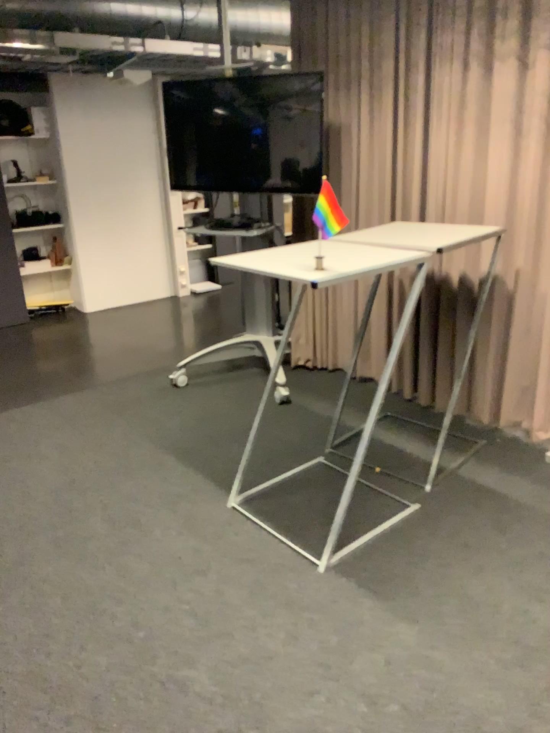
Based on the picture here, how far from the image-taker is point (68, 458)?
3139mm

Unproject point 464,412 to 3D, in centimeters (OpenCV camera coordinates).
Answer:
(103, 29, 327)

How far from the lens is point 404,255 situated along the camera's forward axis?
7.38 feet

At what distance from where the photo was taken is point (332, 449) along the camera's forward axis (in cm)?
314

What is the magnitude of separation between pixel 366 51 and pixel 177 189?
1.37 m

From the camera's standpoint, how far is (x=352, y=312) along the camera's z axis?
13.0 feet

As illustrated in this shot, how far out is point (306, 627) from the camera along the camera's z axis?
6.51ft

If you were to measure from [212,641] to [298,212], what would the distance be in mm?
2797

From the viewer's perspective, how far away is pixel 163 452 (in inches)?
125

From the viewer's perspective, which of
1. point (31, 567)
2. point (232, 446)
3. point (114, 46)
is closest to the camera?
point (31, 567)

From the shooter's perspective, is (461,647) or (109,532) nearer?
(461,647)

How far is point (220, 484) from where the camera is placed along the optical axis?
2.88 metres

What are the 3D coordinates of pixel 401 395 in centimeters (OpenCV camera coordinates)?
(76, 22, 362)

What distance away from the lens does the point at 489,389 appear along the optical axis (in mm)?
3156

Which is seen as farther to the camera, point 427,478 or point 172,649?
point 427,478

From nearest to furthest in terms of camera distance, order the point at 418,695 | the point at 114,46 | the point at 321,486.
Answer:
the point at 418,695
the point at 321,486
the point at 114,46

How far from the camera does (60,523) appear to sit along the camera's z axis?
8.48 ft

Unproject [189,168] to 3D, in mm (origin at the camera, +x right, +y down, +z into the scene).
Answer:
(-535, -1197, 3826)

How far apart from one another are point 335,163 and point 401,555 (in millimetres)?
2395

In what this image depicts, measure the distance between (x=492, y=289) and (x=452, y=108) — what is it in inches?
35.9

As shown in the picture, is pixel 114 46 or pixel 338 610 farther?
pixel 114 46

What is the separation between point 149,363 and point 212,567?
238cm

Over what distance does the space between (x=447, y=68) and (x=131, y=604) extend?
9.12ft
